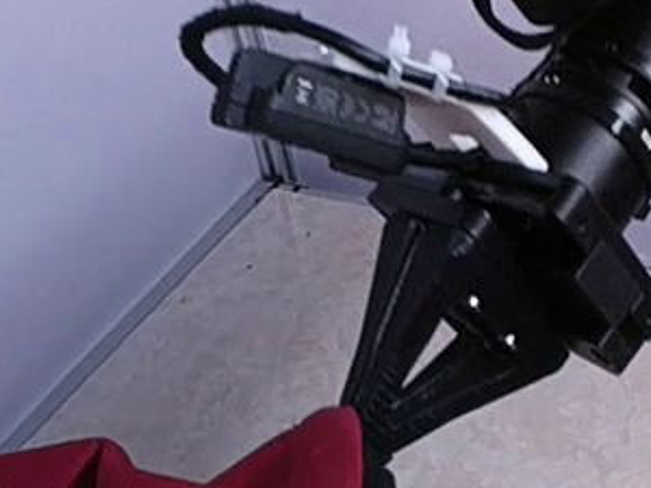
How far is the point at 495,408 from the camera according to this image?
584 millimetres

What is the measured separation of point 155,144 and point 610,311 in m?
0.614

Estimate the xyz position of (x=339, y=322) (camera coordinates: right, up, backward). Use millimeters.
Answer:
(13, -70, -691)

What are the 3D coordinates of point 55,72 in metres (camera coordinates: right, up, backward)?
(-0.232, 0.156, -0.637)

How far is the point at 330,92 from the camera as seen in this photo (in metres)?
0.212

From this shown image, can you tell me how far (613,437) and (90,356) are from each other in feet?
1.574

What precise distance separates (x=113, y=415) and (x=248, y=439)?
13.1cm

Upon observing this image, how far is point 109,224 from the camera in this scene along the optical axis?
2.371ft

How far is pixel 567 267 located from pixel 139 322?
23.04 inches

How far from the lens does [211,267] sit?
31.03 inches

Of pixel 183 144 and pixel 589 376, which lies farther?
pixel 183 144

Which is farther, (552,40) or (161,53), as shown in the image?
(161,53)

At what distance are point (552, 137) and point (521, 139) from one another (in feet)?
0.055

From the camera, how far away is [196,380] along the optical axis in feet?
2.155

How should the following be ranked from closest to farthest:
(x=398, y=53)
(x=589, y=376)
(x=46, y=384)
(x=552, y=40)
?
(x=398, y=53) < (x=552, y=40) < (x=589, y=376) < (x=46, y=384)

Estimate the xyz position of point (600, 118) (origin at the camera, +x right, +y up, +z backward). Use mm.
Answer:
(89, 42, -236)

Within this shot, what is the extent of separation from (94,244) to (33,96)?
0.529ft

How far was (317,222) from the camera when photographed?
823mm

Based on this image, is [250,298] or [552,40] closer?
[552,40]

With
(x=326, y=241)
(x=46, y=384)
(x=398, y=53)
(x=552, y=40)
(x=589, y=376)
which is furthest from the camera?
(x=326, y=241)

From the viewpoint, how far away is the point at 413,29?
2.475 ft

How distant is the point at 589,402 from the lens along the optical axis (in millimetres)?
573

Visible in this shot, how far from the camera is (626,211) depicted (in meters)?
0.244
